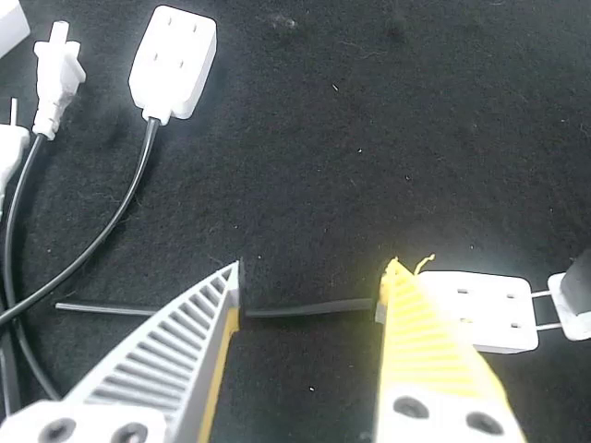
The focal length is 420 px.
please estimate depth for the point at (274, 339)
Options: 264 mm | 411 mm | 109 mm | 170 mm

170 mm

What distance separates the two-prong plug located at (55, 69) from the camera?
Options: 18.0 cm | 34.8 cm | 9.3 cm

18.0 cm

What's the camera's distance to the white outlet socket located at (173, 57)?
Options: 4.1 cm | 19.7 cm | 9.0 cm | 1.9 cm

19.7 cm

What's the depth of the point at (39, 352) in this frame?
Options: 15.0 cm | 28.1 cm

15.0 cm

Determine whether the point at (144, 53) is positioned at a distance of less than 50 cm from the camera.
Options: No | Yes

Yes

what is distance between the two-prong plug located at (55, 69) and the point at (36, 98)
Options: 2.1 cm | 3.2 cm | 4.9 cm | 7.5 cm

2.1 cm

